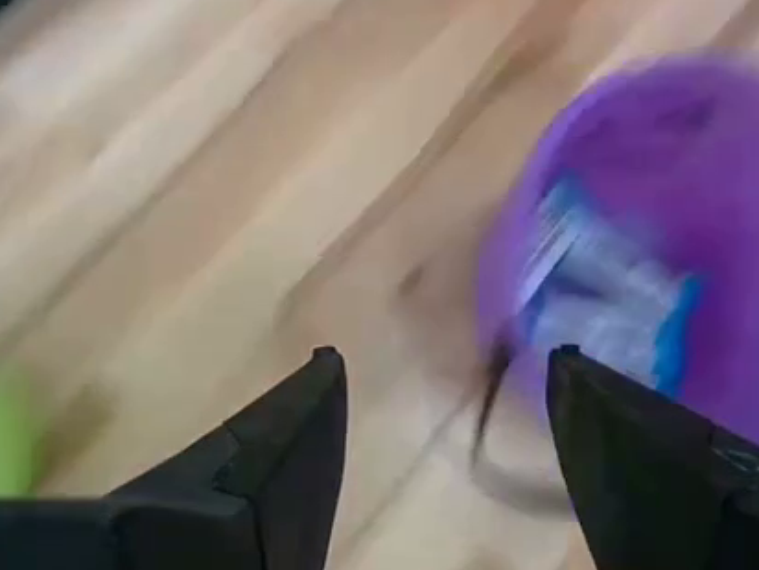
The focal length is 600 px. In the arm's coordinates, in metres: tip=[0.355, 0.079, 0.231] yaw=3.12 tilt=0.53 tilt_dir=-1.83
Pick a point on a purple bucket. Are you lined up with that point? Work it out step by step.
Purple bucket: pixel (719, 161)
Spot straight below the gripper: (359, 371)
Error right in the picture: about 0.175 m
Error up in the picture: about 0.103 m
Picture right, in the arm's axes = (cos(yaw), sin(yaw)) = (cos(3.12), sin(3.12)) = (-1.000, 0.022)
Picture up, in the arm's axes = (-sin(yaw), cos(yaw)) = (-0.022, -1.000)
Move = error right * picture right + error up * picture up = 0.175 * (-1.000, 0.022) + 0.103 * (-0.022, -1.000) = (-0.177, -0.099) m
Target = tip + move = (0.355, 0.079) + (-0.177, -0.099) = (0.178, -0.020) m
Distance to move = sqrt((-0.177)^2 + (-0.099)^2) = 0.203 m
Lined up (within 0.02 m)? 0.203 >= 0.02, so no
